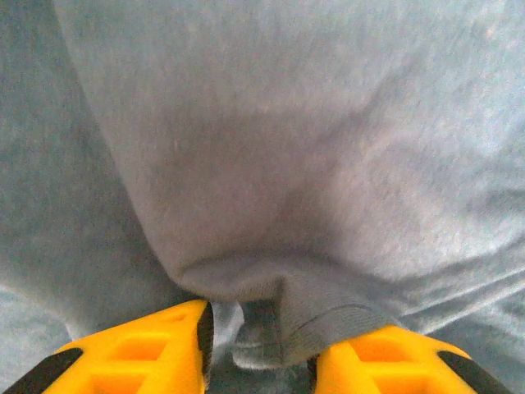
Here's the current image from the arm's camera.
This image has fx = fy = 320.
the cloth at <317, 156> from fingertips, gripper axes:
1.7 centimeters right, 4.2 centimeters up and 2.2 centimeters forward
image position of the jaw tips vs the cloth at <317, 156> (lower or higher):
lower
